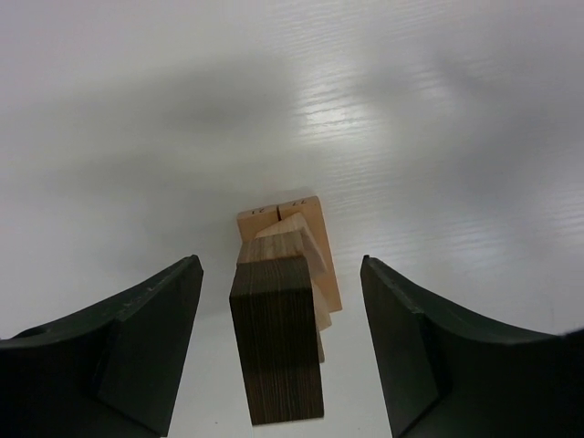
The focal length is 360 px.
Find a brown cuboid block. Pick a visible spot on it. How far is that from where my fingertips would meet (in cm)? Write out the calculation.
Where the fingertips would meet: at (279, 264), depth ≈ 14.9 cm
Brown cuboid block: at (270, 298), depth ≈ 12.6 cm
Forward = object depth - fingertip depth = 12.6 - 14.9 = -2.3 cm
Right of the fingertips ≈ -0.2 cm
Down from the fingertips ≈ 0.9 cm
Total distance = √(forward² + right² + down²) = √((-2.3)² + (-0.2)² + 0.9²) = 2.5 cm
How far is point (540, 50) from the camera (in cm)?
20.2
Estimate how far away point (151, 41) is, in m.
0.193
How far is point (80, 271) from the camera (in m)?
0.229
